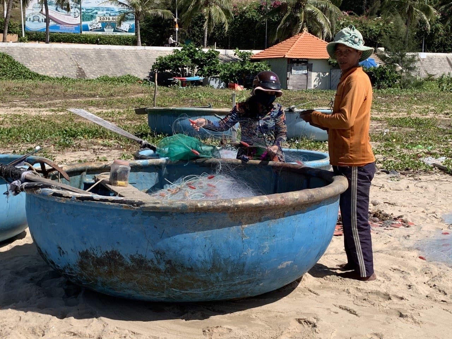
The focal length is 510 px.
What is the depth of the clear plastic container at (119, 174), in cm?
373.0
